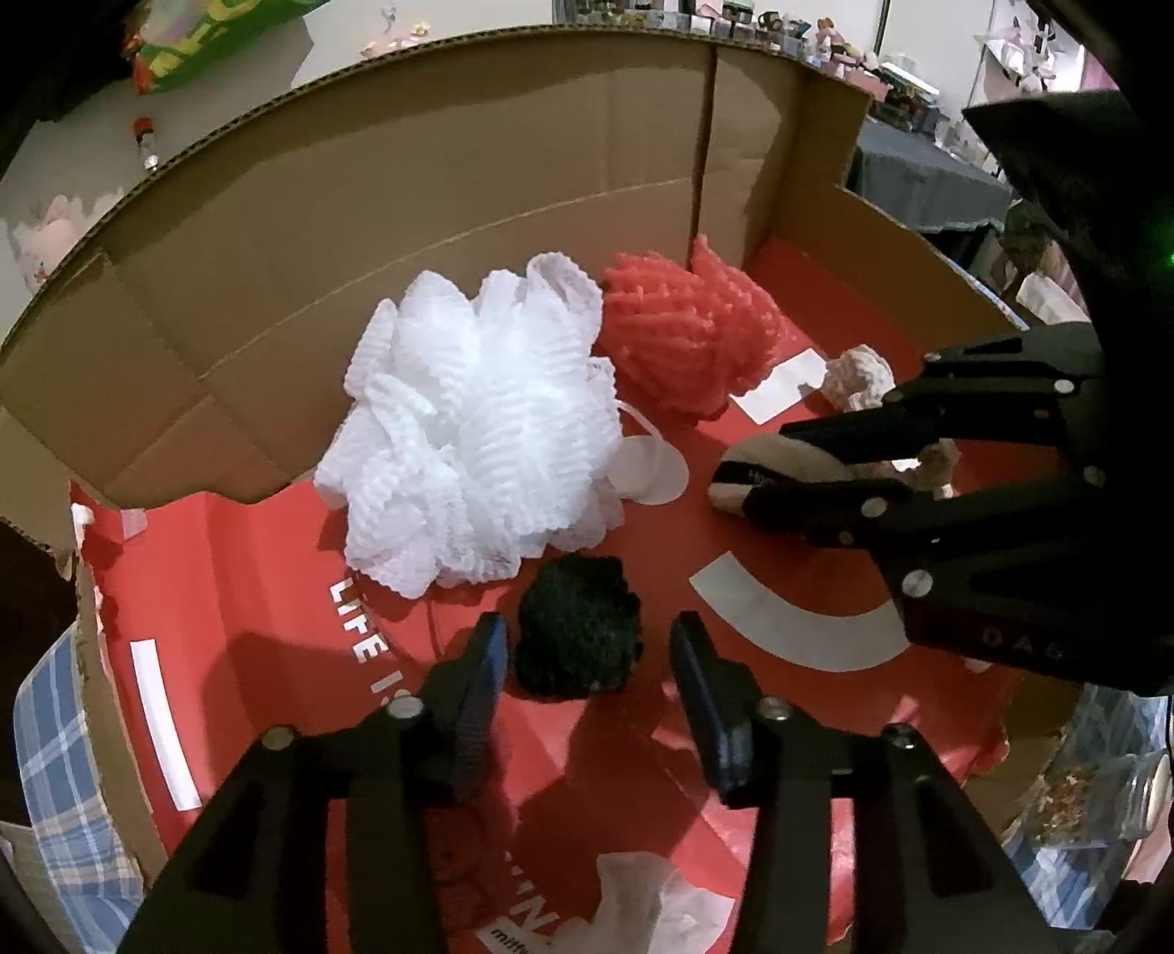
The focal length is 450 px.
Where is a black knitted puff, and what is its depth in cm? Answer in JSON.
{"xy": [580, 647], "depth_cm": 10.4}
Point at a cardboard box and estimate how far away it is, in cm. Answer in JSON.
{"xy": [356, 203], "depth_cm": 9.8}
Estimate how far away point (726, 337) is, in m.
0.138
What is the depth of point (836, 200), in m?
0.162
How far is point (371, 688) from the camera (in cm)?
12.9
